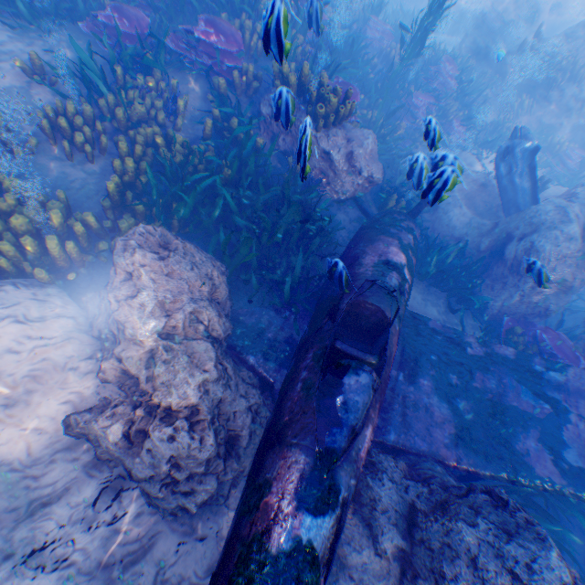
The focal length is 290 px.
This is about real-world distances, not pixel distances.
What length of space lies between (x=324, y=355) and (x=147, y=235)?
2466 mm

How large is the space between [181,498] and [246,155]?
549 centimetres

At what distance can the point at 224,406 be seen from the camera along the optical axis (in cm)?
338

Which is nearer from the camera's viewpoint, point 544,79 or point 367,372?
point 367,372

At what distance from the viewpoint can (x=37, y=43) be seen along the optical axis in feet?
19.6

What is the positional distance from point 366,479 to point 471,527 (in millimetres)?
1028

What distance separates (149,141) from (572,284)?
10019mm

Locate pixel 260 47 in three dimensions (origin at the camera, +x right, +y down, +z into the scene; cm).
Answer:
(-76, -592, 706)

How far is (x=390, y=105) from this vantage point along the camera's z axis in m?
10.2

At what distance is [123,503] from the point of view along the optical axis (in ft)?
9.98

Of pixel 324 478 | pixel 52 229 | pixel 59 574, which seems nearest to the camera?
pixel 324 478

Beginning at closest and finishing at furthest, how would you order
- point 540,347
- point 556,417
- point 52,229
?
point 52,229 < point 556,417 < point 540,347

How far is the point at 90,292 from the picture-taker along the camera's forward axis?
4.19m

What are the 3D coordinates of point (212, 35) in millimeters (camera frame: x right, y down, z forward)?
(-1685, -5422, 6164)

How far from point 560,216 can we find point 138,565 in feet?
32.6

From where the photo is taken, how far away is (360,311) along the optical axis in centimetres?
407

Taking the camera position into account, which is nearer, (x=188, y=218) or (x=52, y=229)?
(x=52, y=229)

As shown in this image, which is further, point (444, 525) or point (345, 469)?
point (444, 525)

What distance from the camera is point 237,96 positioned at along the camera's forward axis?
22.7 ft

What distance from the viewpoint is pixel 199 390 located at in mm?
3041

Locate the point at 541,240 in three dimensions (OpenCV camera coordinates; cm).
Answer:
(578, -120, 679)

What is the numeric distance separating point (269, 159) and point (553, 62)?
1420cm

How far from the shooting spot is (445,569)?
2.69 metres
